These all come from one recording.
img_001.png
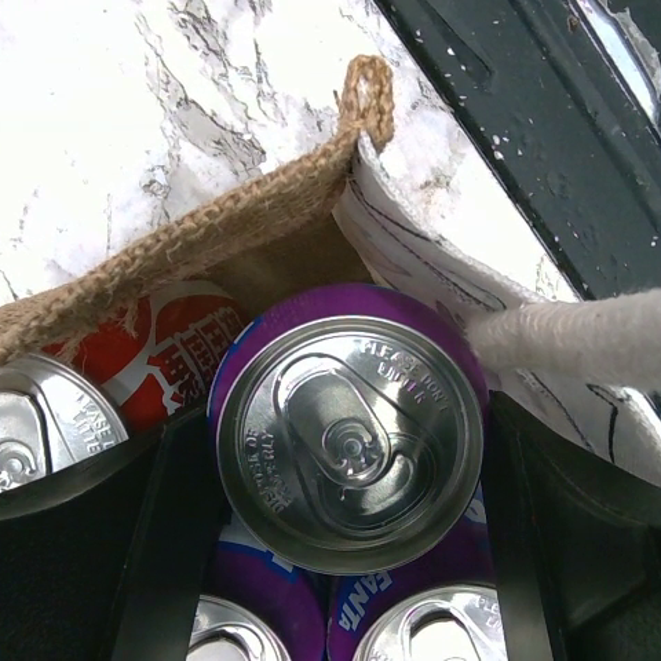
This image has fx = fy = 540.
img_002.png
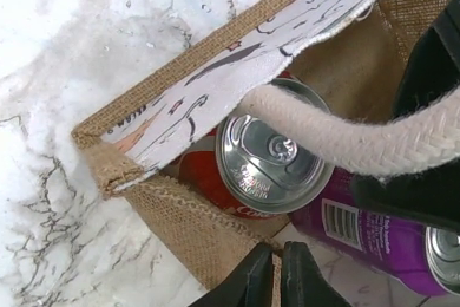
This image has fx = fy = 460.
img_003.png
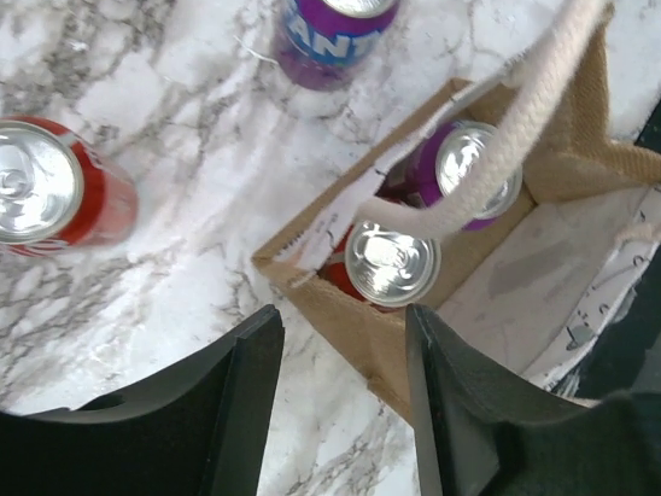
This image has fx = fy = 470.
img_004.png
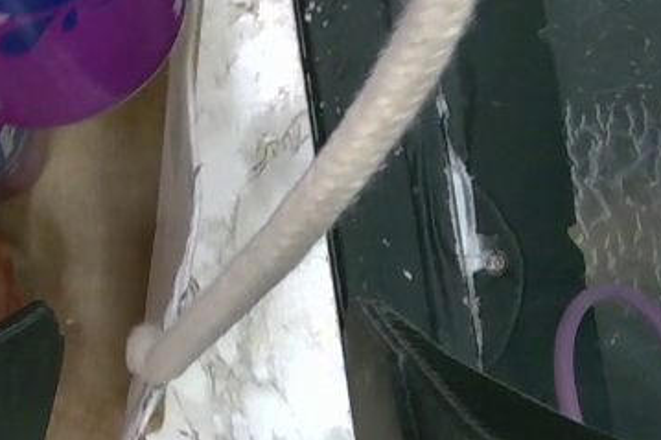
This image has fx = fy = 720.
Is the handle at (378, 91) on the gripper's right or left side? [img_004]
right
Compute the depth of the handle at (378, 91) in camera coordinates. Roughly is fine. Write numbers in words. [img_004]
one hundred twelve millimetres
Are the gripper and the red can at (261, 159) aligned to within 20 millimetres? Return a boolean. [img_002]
true
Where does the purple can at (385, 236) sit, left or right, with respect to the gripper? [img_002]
right
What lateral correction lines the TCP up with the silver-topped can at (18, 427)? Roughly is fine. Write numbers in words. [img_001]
left seventy-one millimetres
